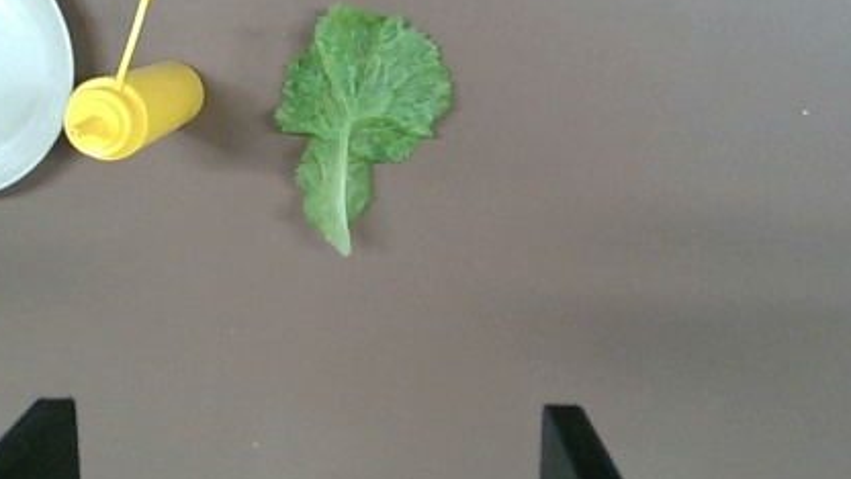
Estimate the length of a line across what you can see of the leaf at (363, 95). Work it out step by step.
Real span: about 14.0 cm
Edge pixels: (299, 184), (413, 26)
Span in pixels = sqrt((413 - 299)^2 + (184 - 26)^2) = 195 px
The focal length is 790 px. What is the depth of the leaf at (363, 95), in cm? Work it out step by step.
Distance = focal length * real span / span in pixels = 790 * 14.0 / 195 = 56.7 cm
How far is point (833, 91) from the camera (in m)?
0.572
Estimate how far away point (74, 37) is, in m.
0.581
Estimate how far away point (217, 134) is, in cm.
59.0
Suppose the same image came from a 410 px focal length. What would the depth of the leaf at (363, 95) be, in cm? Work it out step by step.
Distance = focal length * real span / span in pixels = 410 * 14.0 / 195 = 29.4 cm
